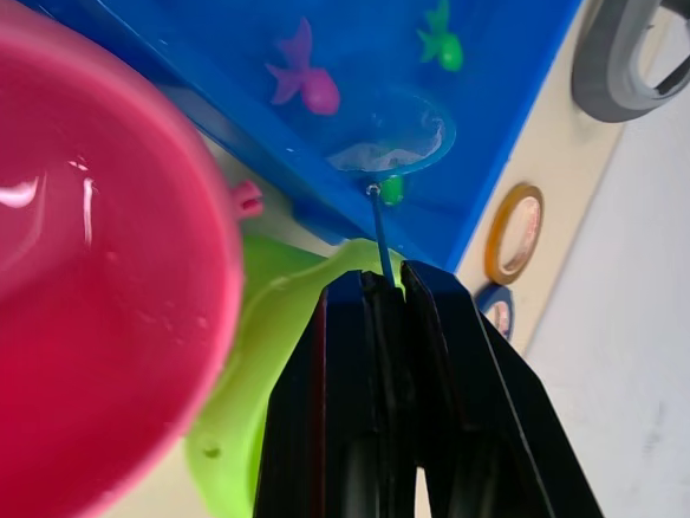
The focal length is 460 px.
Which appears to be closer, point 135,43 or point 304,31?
point 135,43

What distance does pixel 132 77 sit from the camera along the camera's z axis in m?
0.098

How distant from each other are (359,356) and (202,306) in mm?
88

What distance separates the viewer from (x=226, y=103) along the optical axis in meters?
0.130

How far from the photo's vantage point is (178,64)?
0.117 meters

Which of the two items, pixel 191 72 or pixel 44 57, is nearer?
pixel 44 57

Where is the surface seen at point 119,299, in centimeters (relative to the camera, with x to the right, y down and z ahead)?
(-7.7, 1.4, 15.9)

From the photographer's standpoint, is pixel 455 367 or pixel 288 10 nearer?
pixel 455 367

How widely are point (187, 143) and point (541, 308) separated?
0.510m

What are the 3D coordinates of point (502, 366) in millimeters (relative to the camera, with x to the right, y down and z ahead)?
(22, 15, 63)

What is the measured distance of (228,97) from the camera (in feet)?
0.426

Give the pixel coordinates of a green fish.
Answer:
[391,189]

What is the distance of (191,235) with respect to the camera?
0.436 ft

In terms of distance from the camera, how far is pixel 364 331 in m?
0.067

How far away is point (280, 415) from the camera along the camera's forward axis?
6.1 centimetres

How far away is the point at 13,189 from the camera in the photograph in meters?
0.145

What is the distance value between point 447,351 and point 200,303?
0.317 ft

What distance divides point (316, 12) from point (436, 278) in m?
0.167
